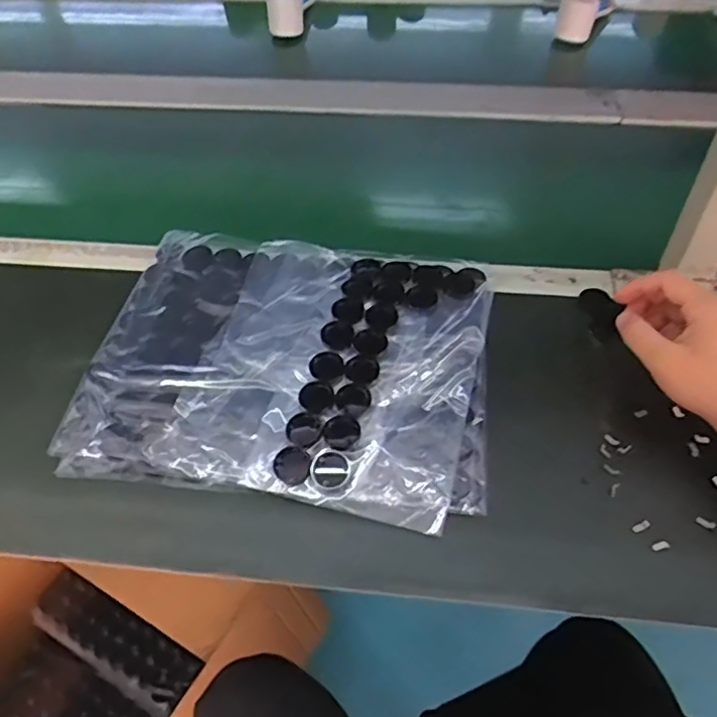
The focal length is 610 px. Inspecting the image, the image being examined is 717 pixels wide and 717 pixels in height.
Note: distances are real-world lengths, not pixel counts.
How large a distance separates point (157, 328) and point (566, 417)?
38.3 centimetres

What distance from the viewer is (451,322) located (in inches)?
22.67

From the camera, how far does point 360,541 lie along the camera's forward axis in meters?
0.458

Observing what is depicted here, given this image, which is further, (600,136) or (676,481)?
(600,136)

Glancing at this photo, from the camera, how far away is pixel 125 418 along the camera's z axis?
0.523 m

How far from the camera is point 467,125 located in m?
0.899

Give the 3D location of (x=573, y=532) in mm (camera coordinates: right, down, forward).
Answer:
(165, 133, 470)

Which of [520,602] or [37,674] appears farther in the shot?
[37,674]

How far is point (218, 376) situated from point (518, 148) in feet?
1.926

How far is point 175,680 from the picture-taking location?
3.092 ft

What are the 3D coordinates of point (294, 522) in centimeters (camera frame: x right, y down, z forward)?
(-4.9, 12.4, 46.6)

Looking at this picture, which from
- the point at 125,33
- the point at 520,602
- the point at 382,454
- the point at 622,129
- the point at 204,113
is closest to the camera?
the point at 520,602

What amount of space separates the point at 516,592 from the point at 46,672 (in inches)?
36.47

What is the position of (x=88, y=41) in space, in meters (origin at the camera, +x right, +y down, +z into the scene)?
(-0.625, -0.732, 1.417)

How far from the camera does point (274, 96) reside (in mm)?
903

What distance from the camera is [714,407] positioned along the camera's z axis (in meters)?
0.462

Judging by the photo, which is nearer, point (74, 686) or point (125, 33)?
point (74, 686)

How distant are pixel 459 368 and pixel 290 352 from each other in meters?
0.152

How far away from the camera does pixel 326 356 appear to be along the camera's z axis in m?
0.538

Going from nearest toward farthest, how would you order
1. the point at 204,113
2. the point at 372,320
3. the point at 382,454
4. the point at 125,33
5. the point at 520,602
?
the point at 520,602, the point at 382,454, the point at 372,320, the point at 204,113, the point at 125,33

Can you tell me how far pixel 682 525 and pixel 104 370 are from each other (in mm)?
495

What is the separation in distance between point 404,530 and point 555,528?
0.384ft

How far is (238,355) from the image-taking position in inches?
21.93
